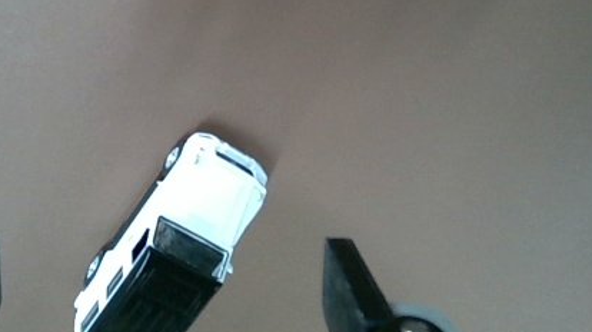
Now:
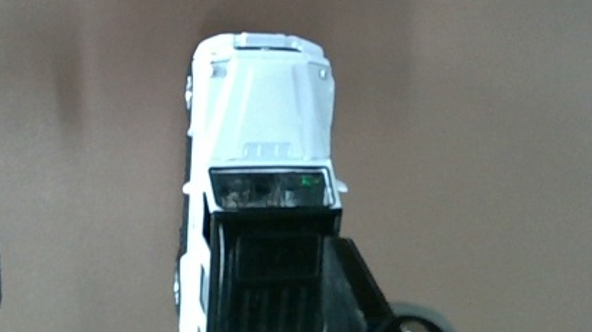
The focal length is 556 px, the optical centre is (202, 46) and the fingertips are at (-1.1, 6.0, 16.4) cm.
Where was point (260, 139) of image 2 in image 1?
[199, 215]
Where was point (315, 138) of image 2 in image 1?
[232, 232]
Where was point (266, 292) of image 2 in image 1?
[151, 307]
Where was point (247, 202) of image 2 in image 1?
[170, 250]
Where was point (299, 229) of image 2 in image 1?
[191, 282]
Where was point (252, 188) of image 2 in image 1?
[178, 241]
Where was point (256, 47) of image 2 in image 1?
[228, 159]
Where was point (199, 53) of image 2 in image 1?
[192, 140]
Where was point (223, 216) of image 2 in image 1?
[153, 251]
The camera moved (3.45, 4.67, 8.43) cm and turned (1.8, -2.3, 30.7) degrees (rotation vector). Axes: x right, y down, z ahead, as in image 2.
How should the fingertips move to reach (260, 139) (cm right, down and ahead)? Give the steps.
Match in image 1: (199, 215)
Lens distortion: small
Corrected for the turn = (199, 215) rotated by (-1.8, 2.3, -30.7) degrees = (313, 206)
Disparity in y = 206 - 139 = 67 px
Pixels from centre = 206 - 46 = 160 px
Depth = (focal length · move down - pixels from centre · move ahead) / disparity = (556 · 4.67 - 160 · 8.43) / 67 = (2596.52 - 1348.8) / 67 = 1247.72 / 67 = 18.6 cm
Right of the camera = (x - centre x) · depth / focal length = (260 - 202) · 18.6 / 556 = 1.9 cm
Down from the camera = (y - centre y) · depth / focal length = (139 - 46) · 18.6 / 556 = 3.1 cm
From the fingertips = (right, down, depth) - fingertips = (1.9, 3.1, 18.6) - (-1.1, 6.0, 16.4) = (3.0, -2.9, 2.2) cm
Between the fingers? no
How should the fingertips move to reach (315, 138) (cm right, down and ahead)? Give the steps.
Match in image 1: (232, 232)
Lens distortion: small
Corrected for the turn = (232, 232) rotated by (-1.8, 2.3, -30.7) degrees = (351, 204)
Disparity in y = 204 - 138 = 66 px
Pixels from centre = 204 - 46 = 158 px
Depth = (focal length · move down - pixels from centre · move ahead) / disparity = (556 · 4.67 - 158 · 8.43) / 66 = (2596.52 - 1331.94) / 66 = 1264.58 / 66 = 19.2 cm
Right of the camera = (x - centre x) · depth / focal length = (315 - 202) · 19.2 / 556 = 3.9 cm
Down from the camera = (y - centre y) · depth / focal length = (138 - 46) · 19.2 / 556 = 3.2 cm
From the fingertips = (right, down, depth) - fingertips = (3.9, 3.2, 19.2) - (-1.1, 6.0, 16.4) = (5.0, -2.8, 2.8) cm
Between the fingers? no
